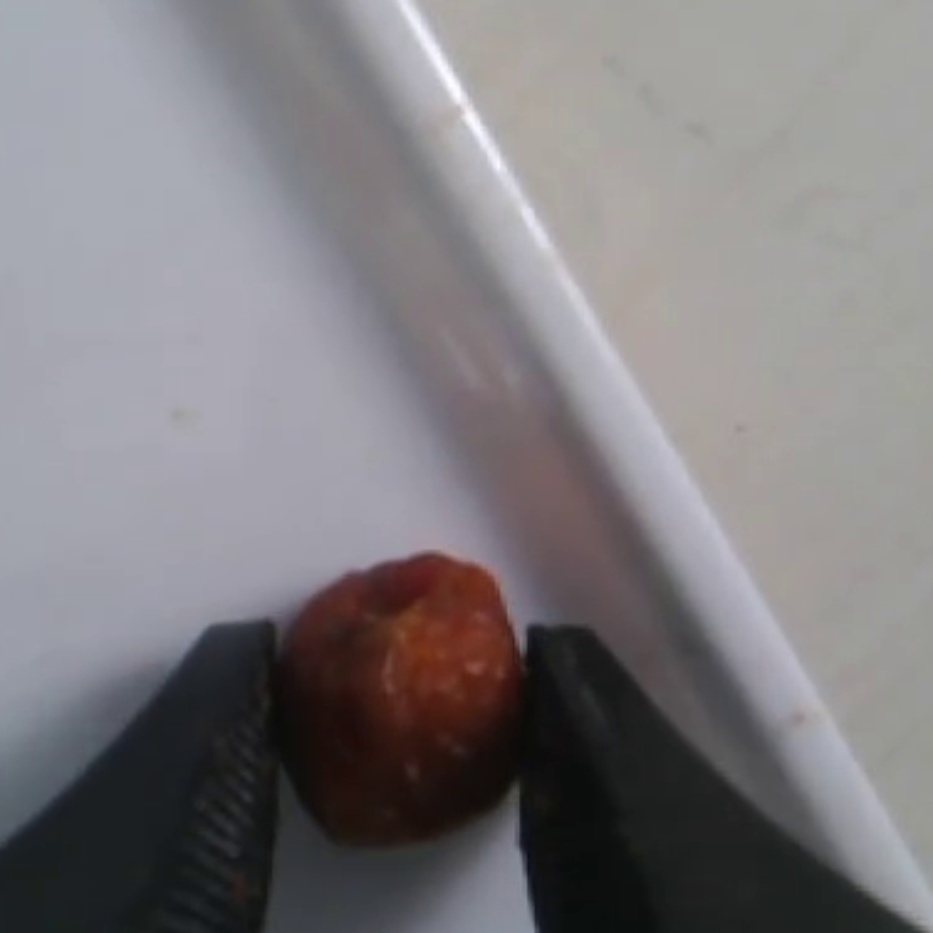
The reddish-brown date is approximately 2.2 centimetres in width.
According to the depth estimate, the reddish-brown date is 10.2 centimetres from the camera.
